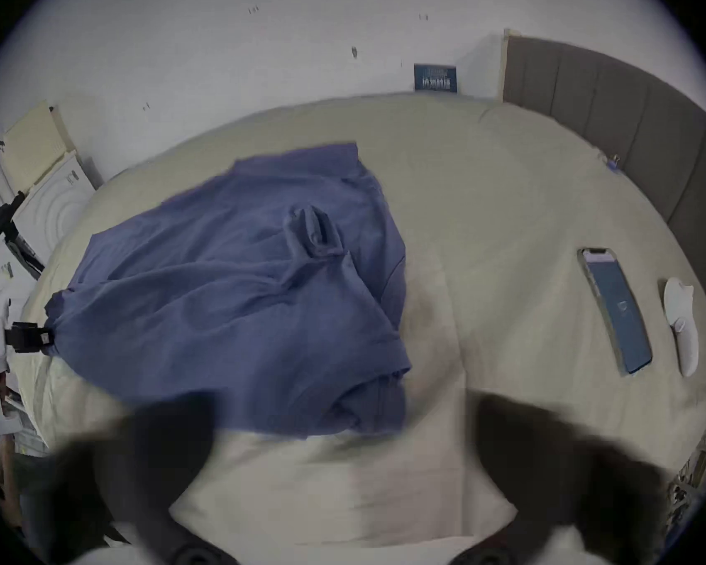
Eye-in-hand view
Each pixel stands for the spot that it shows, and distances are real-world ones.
> From the spot at (x=526, y=192), how far is the spot at (x=283, y=113)? Answer in a sentence.
Measured in 3D, the distance from the spot at (x=526, y=192) to the spot at (x=283, y=113) is 72.4 cm.
> The spot at (x=397, y=439) — depth? Answer in a sentence.
The estimated depth of the spot at (x=397, y=439) from the camera is 12.2 cm.
> Give the 3D distance separating the spot at (x=326, y=183) and the spot at (x=441, y=339). Answer in a sentence.
Between the spot at (x=326, y=183) and the spot at (x=441, y=339), the distance is 22.0 cm.
> What's the distance to the spot at (x=401, y=408) from the camera position? Answer in a sentence.
From the viewpoint of this photo, the spot at (x=401, y=408) is 14.1 cm away.
> Distance of the spot at (x=283, y=113) from the lens? Answer in a sentence.
The estimated depth of the spot at (x=283, y=113) from the camera is 61.3 cm.
